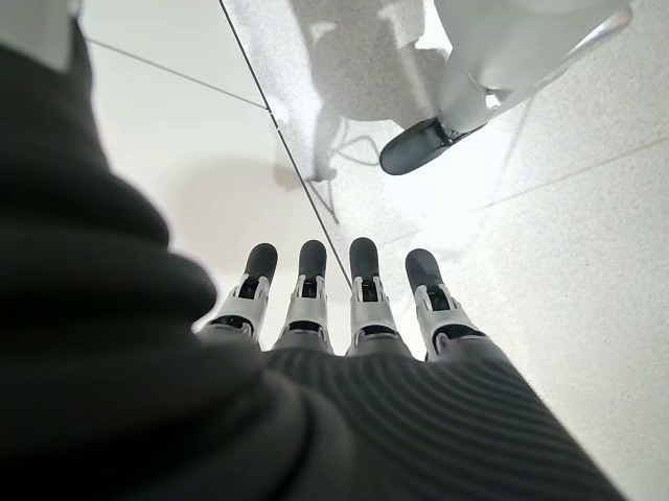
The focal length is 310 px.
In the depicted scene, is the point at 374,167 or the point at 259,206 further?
the point at 374,167

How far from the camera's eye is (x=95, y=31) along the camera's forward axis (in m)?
0.196

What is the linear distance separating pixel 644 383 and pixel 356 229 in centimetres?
58.2

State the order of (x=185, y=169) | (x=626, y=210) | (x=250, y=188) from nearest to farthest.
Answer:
1. (x=185, y=169)
2. (x=250, y=188)
3. (x=626, y=210)

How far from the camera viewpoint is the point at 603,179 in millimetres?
477

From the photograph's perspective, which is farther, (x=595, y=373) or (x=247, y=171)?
(x=595, y=373)

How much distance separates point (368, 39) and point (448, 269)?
412 millimetres

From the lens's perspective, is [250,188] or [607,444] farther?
[607,444]

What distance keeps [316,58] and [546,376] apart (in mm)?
703

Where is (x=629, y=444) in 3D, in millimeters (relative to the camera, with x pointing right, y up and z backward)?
(617, -365, -568)

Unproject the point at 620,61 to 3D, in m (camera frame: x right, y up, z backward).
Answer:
(0.472, 0.291, -0.449)

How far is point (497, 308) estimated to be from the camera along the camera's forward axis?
1.843 ft

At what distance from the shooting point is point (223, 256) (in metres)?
0.237

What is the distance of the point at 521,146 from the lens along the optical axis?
48.9 cm

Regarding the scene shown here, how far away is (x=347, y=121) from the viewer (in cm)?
53.6

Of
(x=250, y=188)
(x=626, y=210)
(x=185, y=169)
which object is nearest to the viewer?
(x=185, y=169)

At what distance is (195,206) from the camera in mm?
229

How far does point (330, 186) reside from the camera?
0.572 metres

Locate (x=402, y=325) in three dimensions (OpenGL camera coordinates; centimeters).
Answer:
(18.8, -14.1, -61.1)

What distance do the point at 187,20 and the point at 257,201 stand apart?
0.201 meters

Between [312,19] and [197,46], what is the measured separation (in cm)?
27.9

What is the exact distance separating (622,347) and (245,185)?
68.8 centimetres

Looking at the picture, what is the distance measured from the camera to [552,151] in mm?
483
